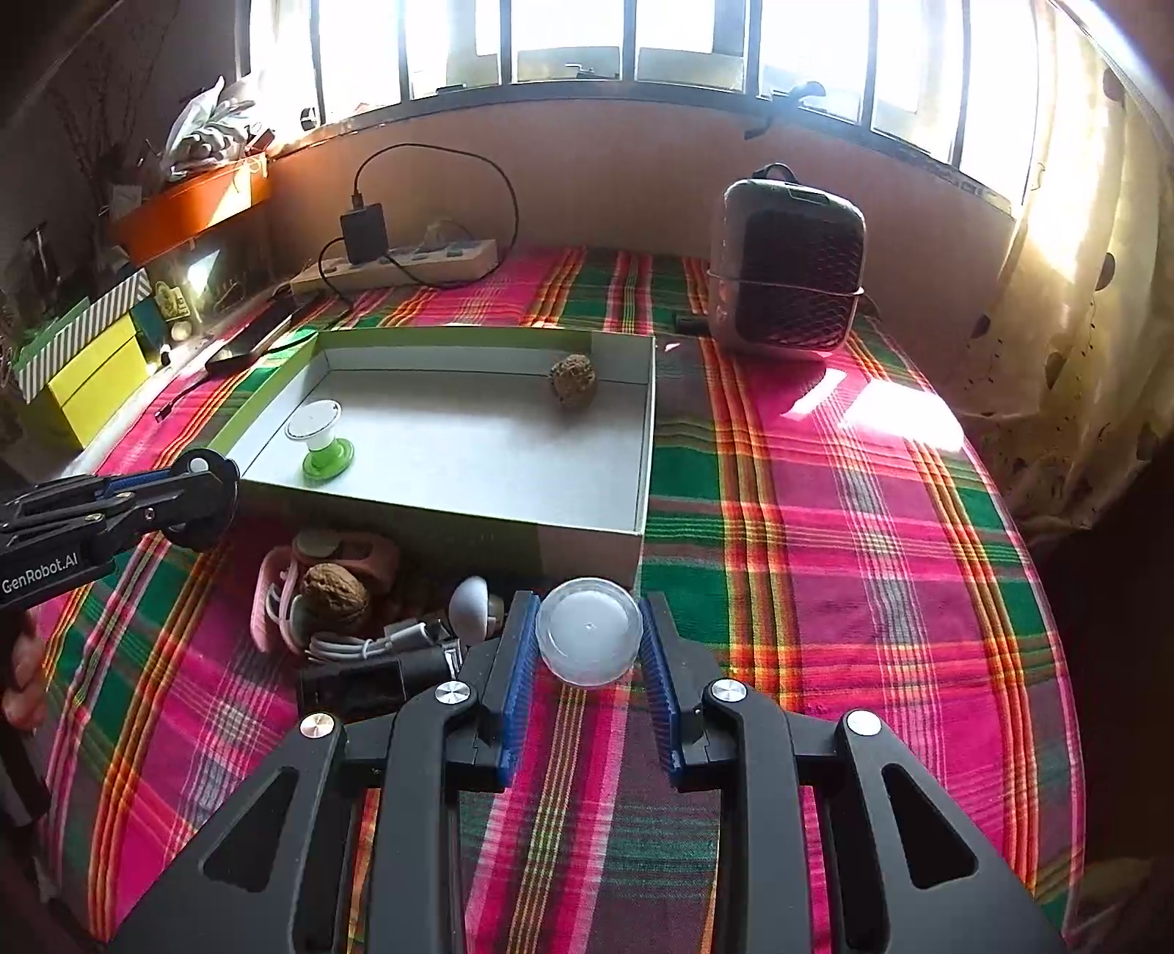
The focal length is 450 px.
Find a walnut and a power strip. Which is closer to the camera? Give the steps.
Walnut: at (572, 376), depth ≈ 23.9 cm
Power strip: at (462, 260), depth ≈ 40.4 cm
Compare the depths: 23.9 < 40.4
Closer: walnut
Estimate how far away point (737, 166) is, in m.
0.39
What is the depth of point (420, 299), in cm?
39.1
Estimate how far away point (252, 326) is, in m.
0.37
